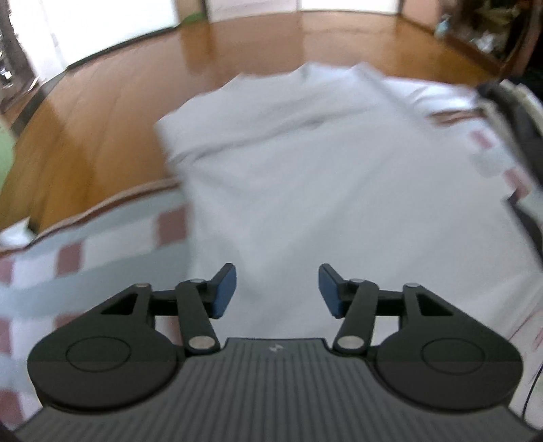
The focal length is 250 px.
- What distance separates the patterned rug at pixel (102, 255) from the camera?
- It's about 12.1 in away.
- I'd like to know the distance between the white shirt at pixel (305, 170) and the patterned rug at pixel (102, 255).
- Looks like 12.6 in.
- How far into the scene is the white shirt at pixel (305, 170), counting from the camera?
- The white shirt at pixel (305, 170) sits about 14.0 in away.
- The spot at (216, 46) is how far from the camera?
- 26.7 in, roughly.
- When you look at this picture and think about how far things are from the camera, which would you say is nearer, the spot at (203, 339) or the spot at (404, 208)?
- Looks like the spot at (203, 339).
